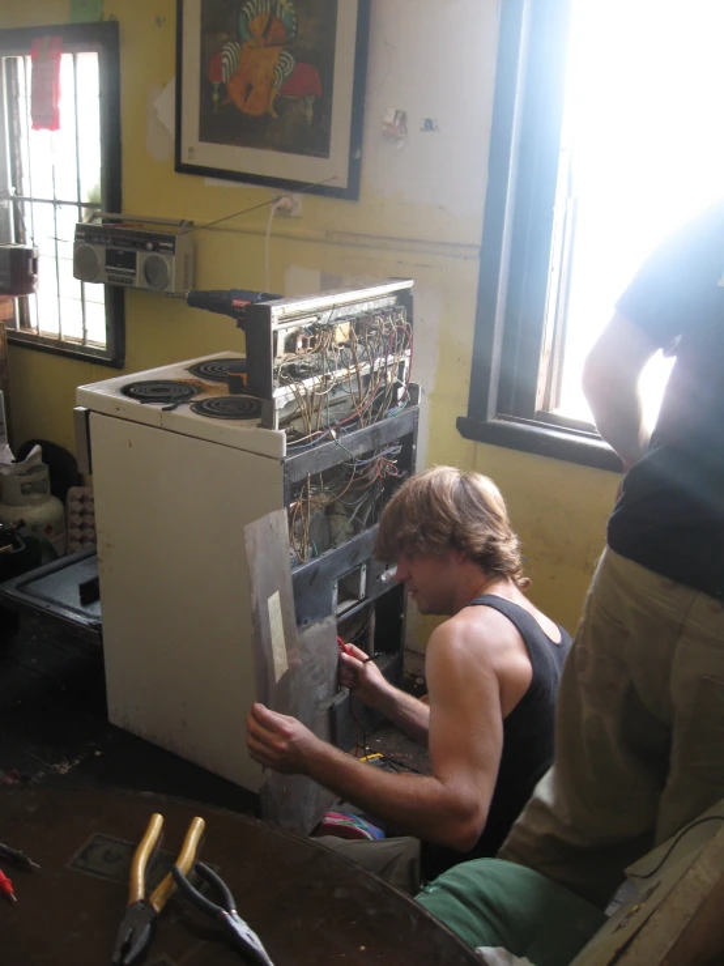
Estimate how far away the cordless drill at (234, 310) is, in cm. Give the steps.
Endpoints: (190, 291), (278, 299)
Physical span: about 22.2 cm
Span in the image = sqrt((278 - 190)^2 + (299 - 291)^2) = 88 px
Focal length: about 890 px
Distance from the camera = focal length * physical span / span in the image = 890 * 22.2 / 88 = 224.5 cm
